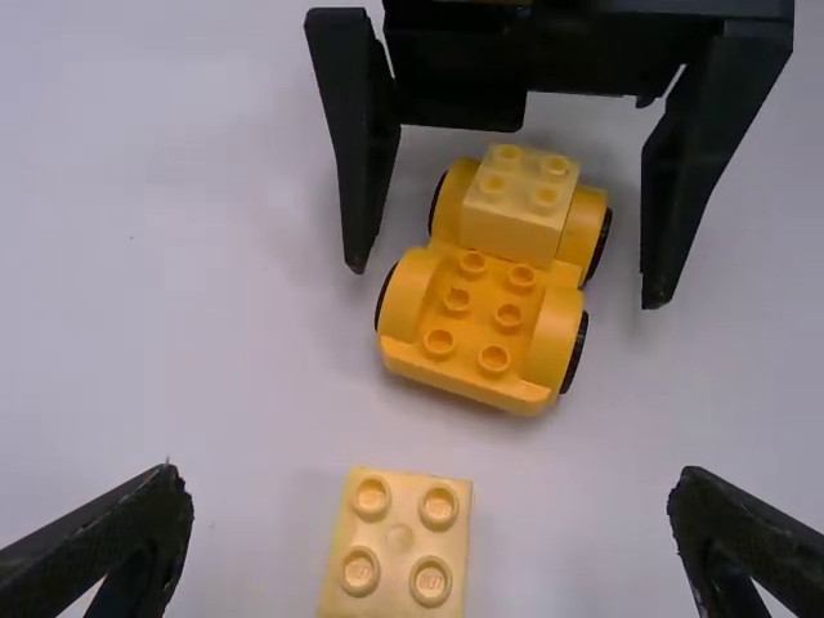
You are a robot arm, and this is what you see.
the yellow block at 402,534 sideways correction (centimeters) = left 0.5
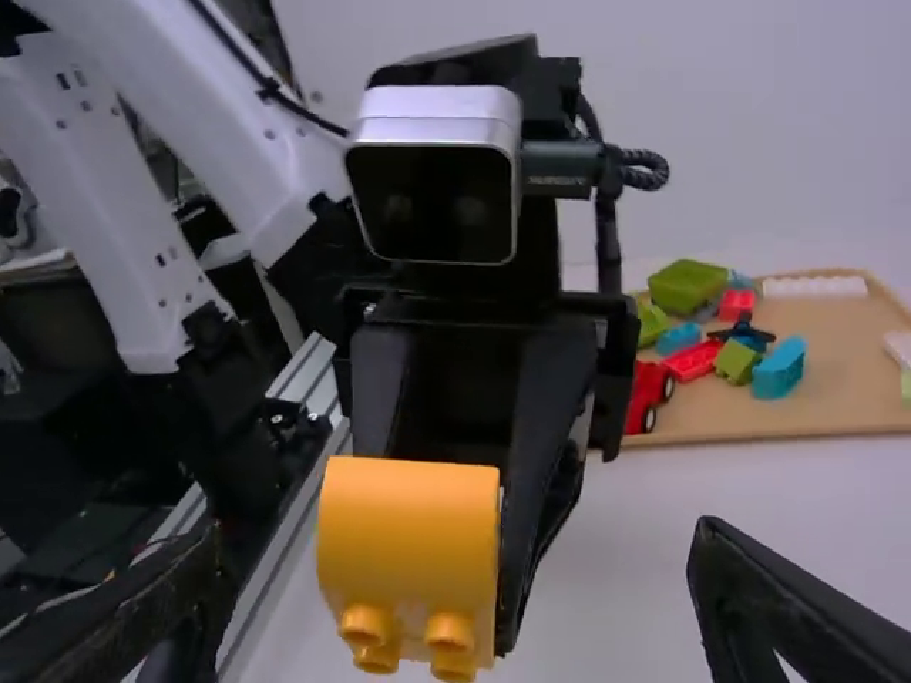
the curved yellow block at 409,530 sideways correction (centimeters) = left 0.9
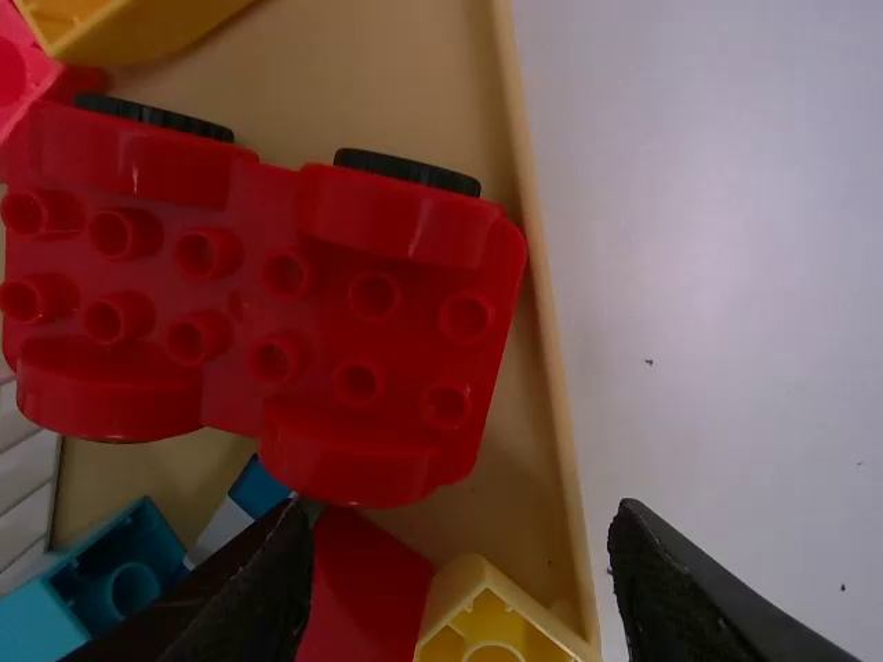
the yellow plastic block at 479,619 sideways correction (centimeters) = right 0.5
